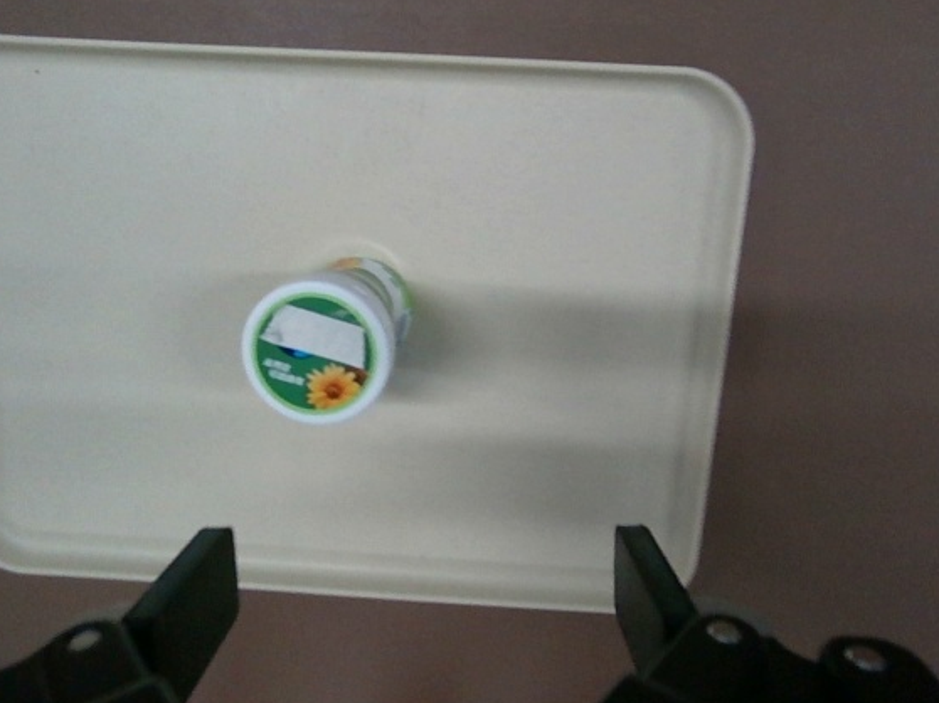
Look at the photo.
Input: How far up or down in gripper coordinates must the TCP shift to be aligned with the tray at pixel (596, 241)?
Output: 2.6 inches up.
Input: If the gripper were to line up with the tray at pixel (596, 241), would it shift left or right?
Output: Right.
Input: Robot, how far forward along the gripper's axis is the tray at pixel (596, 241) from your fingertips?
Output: 6.4 inches.
